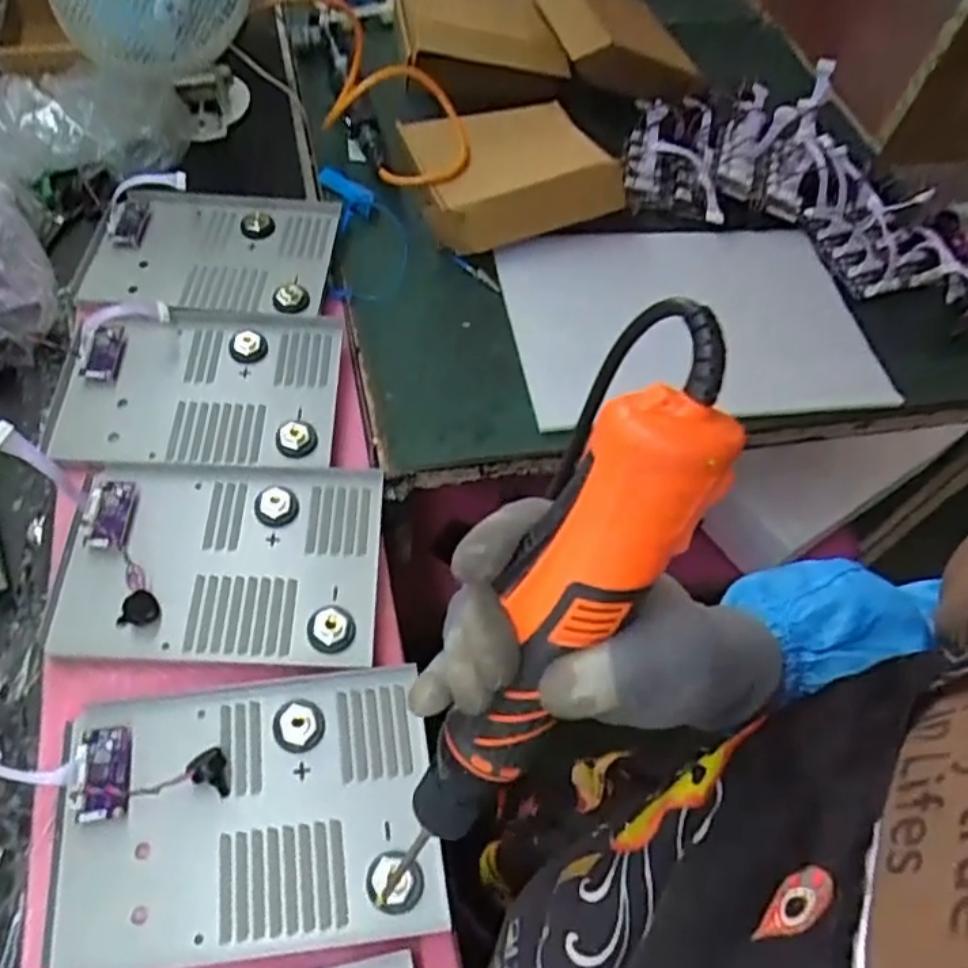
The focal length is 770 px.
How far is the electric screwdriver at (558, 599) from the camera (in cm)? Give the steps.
Edges: (687, 298), (383, 904)
Physical size across the line of sight ≈ 28.6 cm
Apparent size = √((687 − 383)² + (904 − 298)²) = 678 px
Distance from the camera = focal length × physical size ÷ apparent size = 770 × 28.6 ÷ 678 = 32.5 cm
